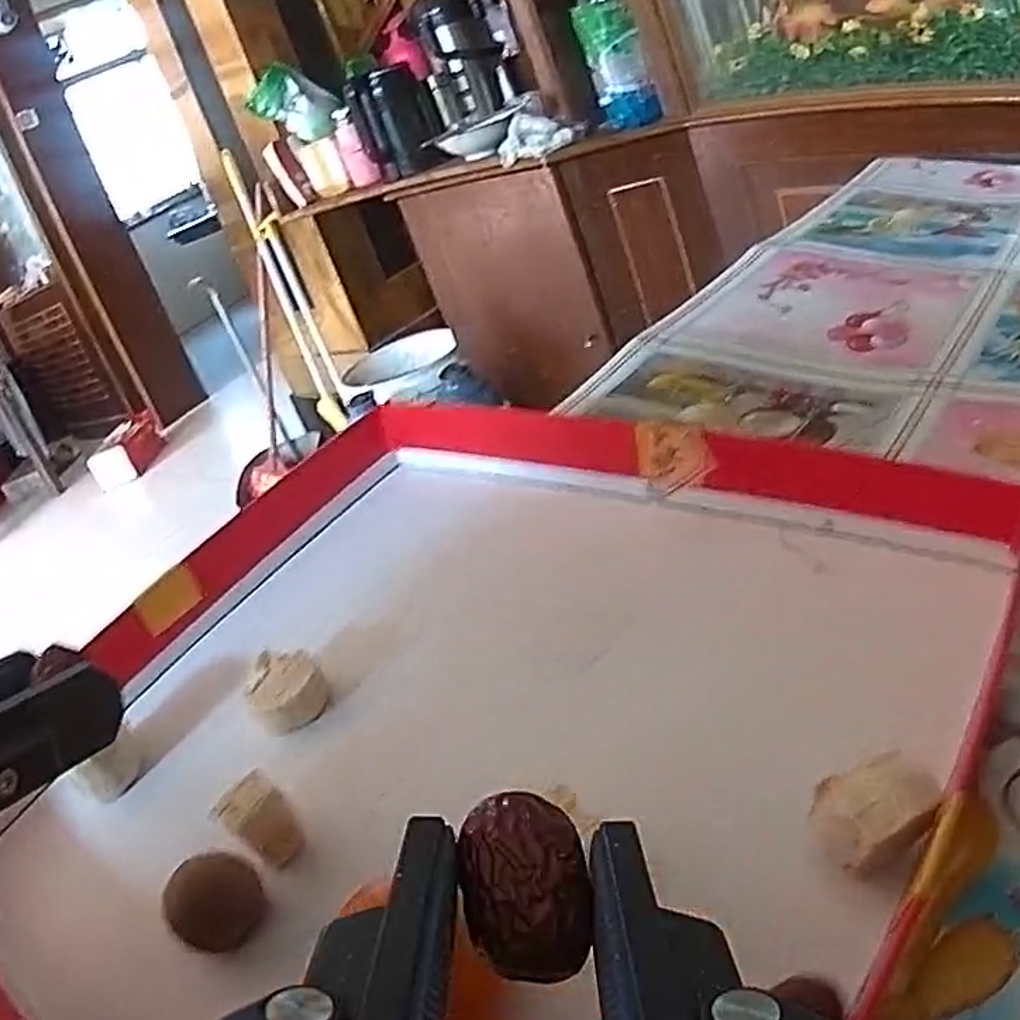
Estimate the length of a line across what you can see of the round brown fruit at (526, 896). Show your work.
Real size ≈ 2.6 cm
Opposite edges: (515, 792), (536, 983)
Size in the image = √((536 − 515)² + (983 − 792)²) = 192 px
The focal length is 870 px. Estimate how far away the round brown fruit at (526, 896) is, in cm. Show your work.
Depth = focal length × real size / size in the image = 870 × 2.6 / 192 = 11.8 cm
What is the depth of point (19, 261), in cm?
337.0
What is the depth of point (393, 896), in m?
0.10
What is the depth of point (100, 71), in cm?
362.5
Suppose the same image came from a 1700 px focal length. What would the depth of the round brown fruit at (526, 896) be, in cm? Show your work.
Depth = focal length × real size / size in the image = 1700 × 2.6 / 192 = 23.0 cm
